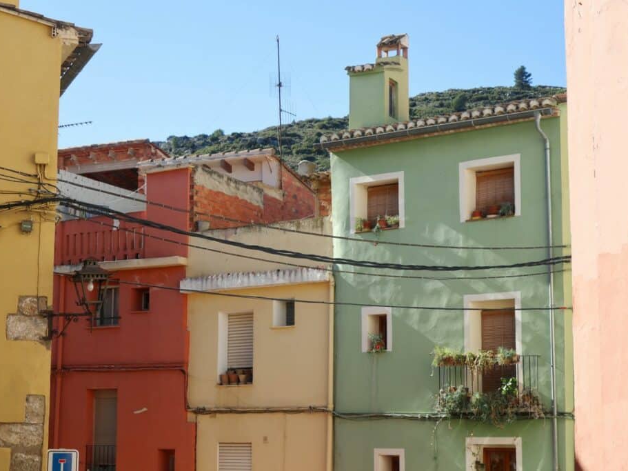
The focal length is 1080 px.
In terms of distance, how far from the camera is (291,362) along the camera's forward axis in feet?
74.0

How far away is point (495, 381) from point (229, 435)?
6.09m

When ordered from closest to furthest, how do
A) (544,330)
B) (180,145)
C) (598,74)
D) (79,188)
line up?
(598,74)
(544,330)
(79,188)
(180,145)

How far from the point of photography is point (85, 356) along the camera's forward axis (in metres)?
25.0

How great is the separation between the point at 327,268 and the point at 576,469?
15355mm

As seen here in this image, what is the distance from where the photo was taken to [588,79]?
6777 mm

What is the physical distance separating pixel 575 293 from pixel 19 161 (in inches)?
380

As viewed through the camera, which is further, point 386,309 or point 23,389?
point 386,309

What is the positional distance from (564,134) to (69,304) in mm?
12355

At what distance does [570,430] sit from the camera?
1899 centimetres

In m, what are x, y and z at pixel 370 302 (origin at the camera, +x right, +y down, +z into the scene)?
(1.15, 1.36, 21.93)

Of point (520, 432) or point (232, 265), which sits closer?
point (520, 432)

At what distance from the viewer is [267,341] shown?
2290 cm

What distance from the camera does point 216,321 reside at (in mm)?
23630

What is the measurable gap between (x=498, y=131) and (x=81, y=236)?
10410mm

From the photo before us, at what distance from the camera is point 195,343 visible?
78.1ft

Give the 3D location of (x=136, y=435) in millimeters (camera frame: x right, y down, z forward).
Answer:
(-3917, 4420, 23928)

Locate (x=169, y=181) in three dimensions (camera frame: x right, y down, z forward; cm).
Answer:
(-329, -122, 2456)

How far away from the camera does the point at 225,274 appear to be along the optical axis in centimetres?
2363

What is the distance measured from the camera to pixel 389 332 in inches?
850

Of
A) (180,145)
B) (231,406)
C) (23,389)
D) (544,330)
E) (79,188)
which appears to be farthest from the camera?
(180,145)

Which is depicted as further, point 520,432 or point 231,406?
point 231,406

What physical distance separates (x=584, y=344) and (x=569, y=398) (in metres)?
13.2
